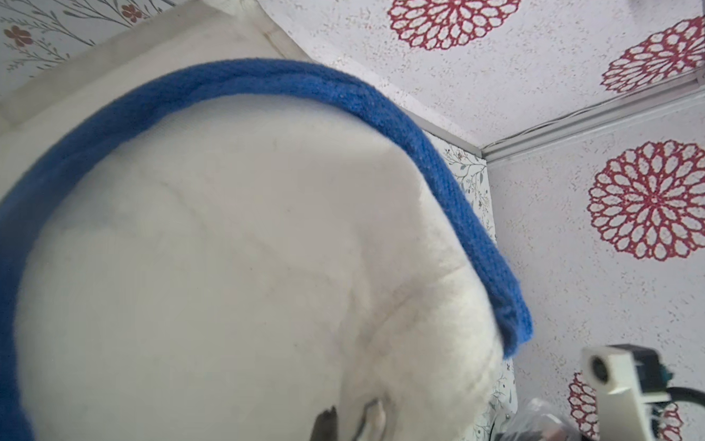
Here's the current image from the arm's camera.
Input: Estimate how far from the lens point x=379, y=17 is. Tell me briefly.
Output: The camera sees point x=379, y=17 at a depth of 45.1 centimetres.
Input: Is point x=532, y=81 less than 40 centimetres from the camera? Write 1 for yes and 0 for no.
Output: 0
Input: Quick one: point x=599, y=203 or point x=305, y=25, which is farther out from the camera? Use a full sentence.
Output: Between point x=305, y=25 and point x=599, y=203, the object deeper in the scene is point x=599, y=203.
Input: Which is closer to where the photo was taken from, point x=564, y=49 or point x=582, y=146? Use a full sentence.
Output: Of the two, point x=564, y=49 and point x=582, y=146, the one nearest the camera is point x=564, y=49.
